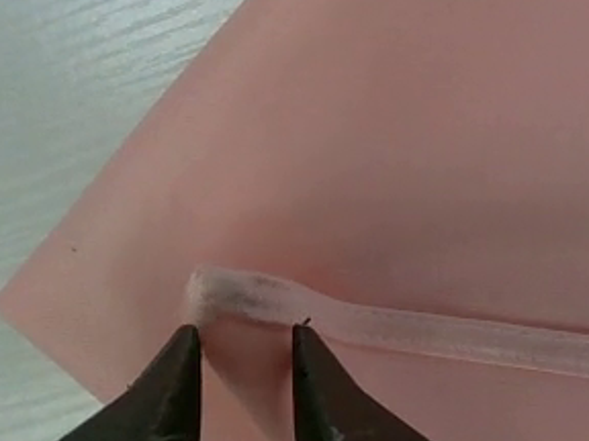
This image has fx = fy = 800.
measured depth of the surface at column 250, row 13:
0.17 m
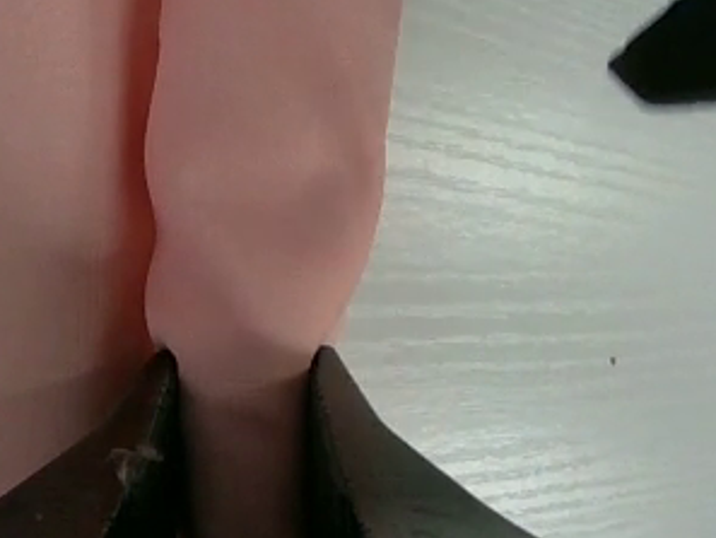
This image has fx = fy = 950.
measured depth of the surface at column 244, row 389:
0.13 m
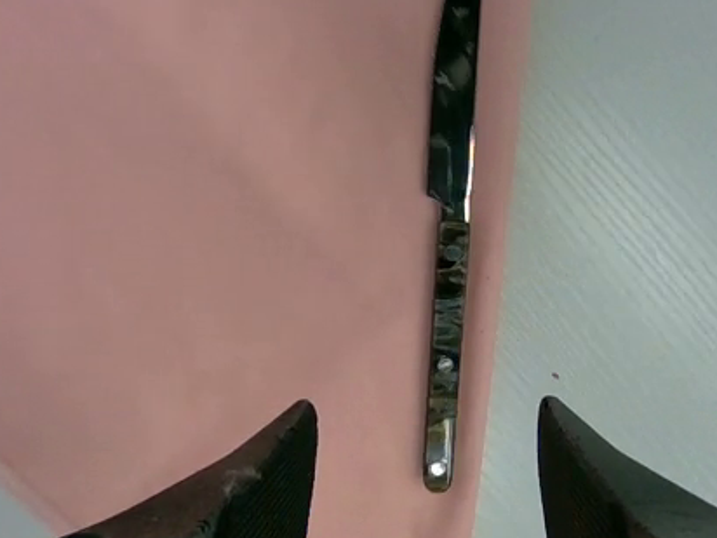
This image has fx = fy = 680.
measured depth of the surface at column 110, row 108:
0.26 m
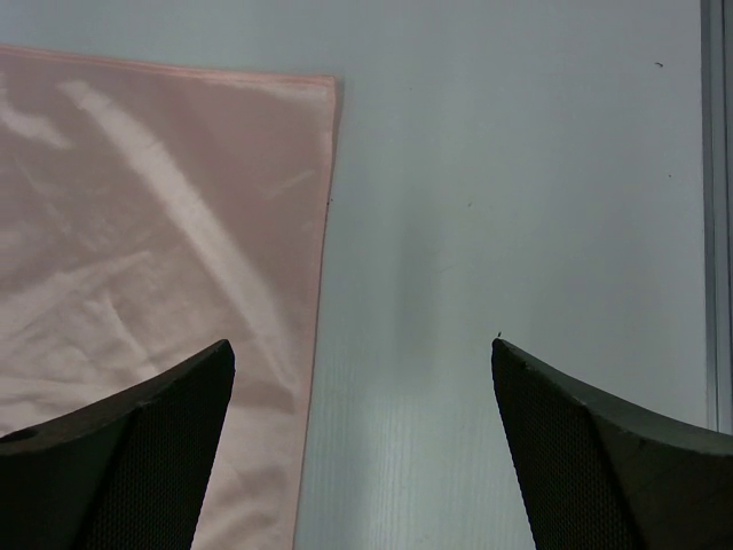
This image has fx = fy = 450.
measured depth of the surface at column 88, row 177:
0.32 m
